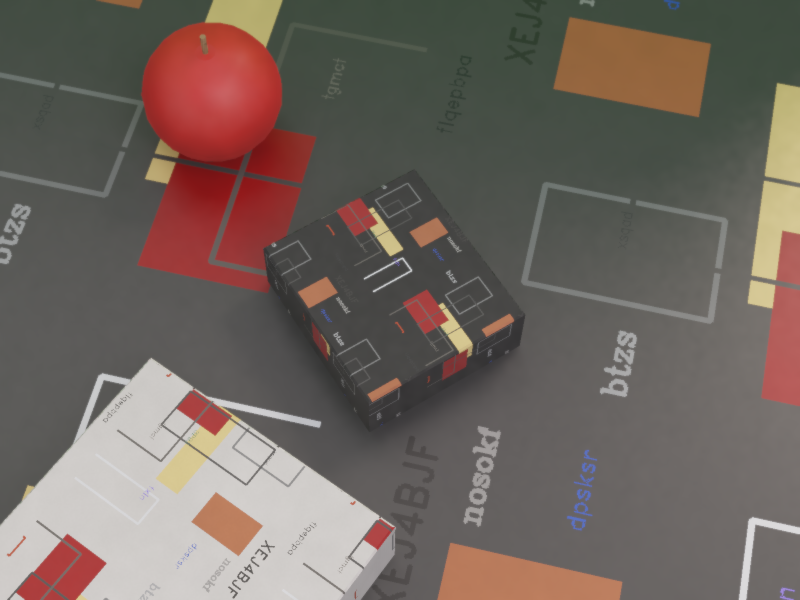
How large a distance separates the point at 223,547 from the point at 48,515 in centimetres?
6.6

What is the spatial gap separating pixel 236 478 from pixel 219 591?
0.043m

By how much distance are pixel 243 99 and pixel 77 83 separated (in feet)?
0.342

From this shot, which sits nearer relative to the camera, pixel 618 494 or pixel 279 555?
pixel 279 555

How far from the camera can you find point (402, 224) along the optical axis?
0.590 meters

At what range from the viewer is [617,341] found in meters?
0.598

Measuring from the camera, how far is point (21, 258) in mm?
615

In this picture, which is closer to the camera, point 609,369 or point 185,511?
point 185,511

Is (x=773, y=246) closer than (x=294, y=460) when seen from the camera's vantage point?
No

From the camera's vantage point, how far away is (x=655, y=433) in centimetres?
57.9

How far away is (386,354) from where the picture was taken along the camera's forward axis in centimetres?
56.2

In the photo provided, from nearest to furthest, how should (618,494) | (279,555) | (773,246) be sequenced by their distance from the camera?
(279,555) → (618,494) → (773,246)

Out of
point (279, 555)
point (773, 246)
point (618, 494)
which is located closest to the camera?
point (279, 555)

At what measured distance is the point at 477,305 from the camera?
0.572m

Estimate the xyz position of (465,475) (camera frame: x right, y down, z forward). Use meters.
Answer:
(0.026, 0.070, 0.569)

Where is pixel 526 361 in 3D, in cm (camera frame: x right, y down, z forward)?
(5.3, 2.6, 59.3)

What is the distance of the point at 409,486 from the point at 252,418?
70mm

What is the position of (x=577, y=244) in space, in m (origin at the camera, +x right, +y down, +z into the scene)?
(0.077, -0.024, 0.621)

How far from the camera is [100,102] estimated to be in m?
0.654

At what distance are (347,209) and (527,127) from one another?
0.349ft

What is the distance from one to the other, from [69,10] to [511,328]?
0.895ft

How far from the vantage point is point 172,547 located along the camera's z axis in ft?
1.704

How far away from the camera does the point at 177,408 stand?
54.6 cm
